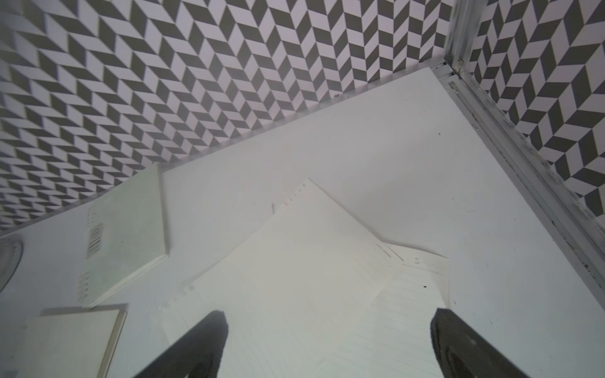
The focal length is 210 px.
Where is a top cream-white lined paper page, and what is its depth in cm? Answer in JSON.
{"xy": [295, 285], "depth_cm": 25.9}
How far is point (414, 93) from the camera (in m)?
0.350
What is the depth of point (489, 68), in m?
0.331
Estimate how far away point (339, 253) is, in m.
0.262
